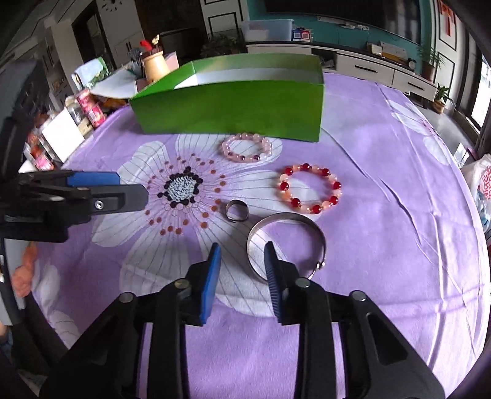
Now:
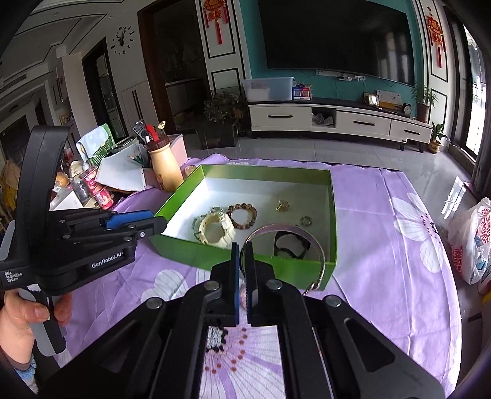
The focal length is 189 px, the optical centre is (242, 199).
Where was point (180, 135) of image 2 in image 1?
[174, 53]
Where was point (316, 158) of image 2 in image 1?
hidden
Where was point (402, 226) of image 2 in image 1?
[401, 118]
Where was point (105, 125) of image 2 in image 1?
[100, 58]
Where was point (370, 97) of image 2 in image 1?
[374, 46]
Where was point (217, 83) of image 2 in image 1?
[214, 27]
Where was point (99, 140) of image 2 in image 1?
[94, 70]
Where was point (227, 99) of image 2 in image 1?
[224, 41]
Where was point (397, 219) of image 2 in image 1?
[395, 113]
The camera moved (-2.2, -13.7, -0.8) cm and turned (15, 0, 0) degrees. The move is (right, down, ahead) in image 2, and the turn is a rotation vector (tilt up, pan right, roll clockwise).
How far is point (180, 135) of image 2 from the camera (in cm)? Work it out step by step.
Same point in image 1: (174, 53)
Lens distortion: too large to triangulate
Depth by eye ≈ 56.1 cm
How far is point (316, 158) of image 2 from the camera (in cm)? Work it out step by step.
Same point in image 1: hidden, so can't triangulate
Depth by eye ≈ 142.2 cm
